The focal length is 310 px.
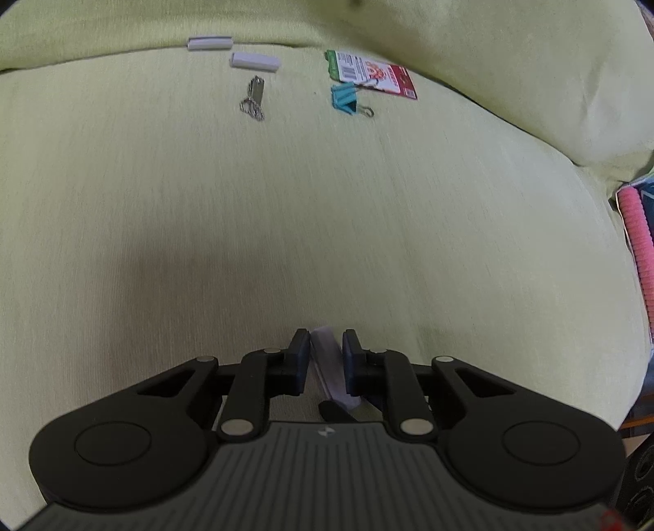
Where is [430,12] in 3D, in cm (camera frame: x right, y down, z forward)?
(12.1, -30.6, 26.2)

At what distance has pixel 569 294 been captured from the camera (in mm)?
305

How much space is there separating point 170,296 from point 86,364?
0.219 ft

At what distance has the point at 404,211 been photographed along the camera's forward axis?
0.24 m

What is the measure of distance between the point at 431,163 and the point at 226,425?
0.29 metres

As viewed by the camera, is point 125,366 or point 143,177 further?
point 143,177

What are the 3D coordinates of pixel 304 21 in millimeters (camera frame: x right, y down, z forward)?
(-29, -282, 272)

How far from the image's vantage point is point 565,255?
1.095ft

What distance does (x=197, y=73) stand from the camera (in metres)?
0.23

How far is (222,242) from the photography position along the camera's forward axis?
18.1cm

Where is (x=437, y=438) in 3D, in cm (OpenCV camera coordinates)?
(2.4, 3.8, 5.7)

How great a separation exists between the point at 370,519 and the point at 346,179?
0.742 ft

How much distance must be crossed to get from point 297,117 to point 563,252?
37.4cm

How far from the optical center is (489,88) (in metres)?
0.36

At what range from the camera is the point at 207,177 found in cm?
19.4

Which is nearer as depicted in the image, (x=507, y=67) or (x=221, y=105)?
(x=221, y=105)

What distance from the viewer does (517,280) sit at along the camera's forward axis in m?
0.27

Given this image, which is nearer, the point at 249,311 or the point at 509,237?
the point at 249,311

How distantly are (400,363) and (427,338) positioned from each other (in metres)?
0.12

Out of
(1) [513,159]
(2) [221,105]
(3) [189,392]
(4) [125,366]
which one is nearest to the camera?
(3) [189,392]

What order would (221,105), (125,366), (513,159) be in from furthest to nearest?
(513,159) > (221,105) > (125,366)

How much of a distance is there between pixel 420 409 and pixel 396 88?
35.4 centimetres

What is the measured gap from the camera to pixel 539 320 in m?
0.26
